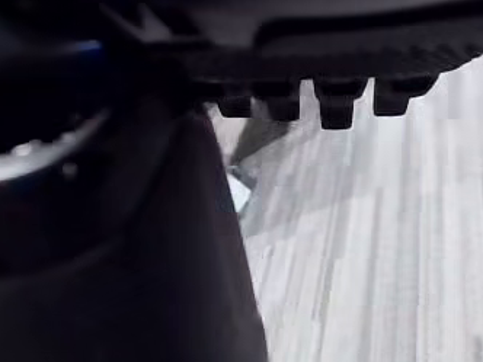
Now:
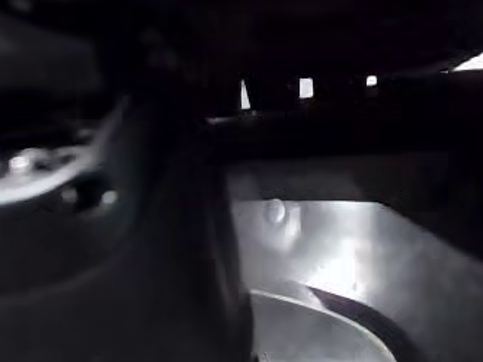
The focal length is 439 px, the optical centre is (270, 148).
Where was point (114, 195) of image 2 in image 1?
moved
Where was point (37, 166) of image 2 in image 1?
on the gripper
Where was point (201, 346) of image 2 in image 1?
on the gripper
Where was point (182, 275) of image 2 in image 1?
on the gripper
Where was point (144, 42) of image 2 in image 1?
on the gripper
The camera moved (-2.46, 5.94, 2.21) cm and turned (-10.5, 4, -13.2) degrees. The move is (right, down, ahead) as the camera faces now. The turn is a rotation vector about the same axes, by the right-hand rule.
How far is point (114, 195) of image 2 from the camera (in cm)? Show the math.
In image 1: it moved, so can't triangulate
Depth by eye ≈ 5.4 cm
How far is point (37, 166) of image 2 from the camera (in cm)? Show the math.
In image 1: it moves with the camera, so can't triangulate
Depth by eye ≈ 5.2 cm
